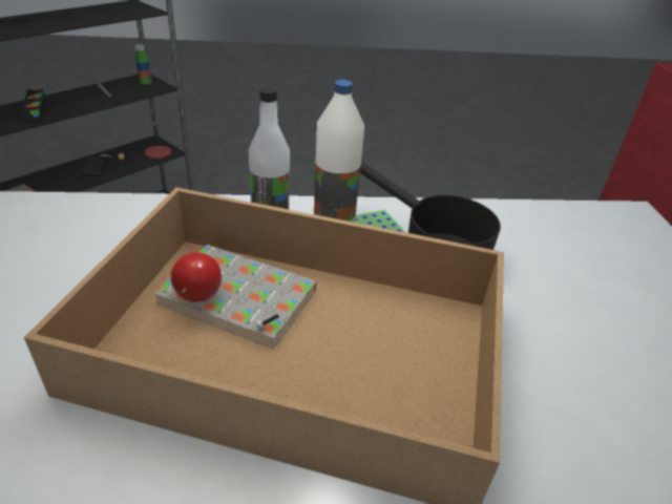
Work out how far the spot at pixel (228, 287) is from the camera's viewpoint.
Approximately 0.923 m.

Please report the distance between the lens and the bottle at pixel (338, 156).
The bottle at pixel (338, 156) sits about 0.982 m away.

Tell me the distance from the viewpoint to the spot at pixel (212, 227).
It's roughly 1.017 m from the lens.

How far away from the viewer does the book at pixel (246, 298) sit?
Roughly 0.902 m.

